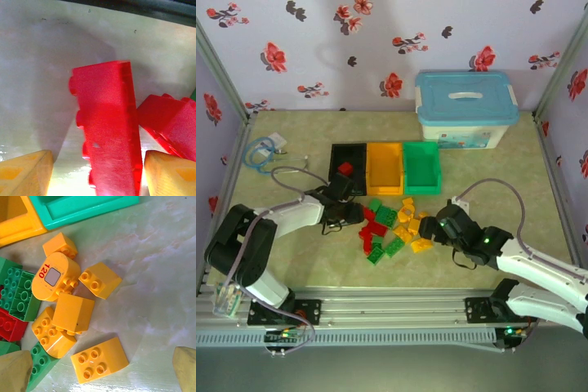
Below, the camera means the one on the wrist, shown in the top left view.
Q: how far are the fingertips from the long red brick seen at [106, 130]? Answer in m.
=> About 0.028 m.
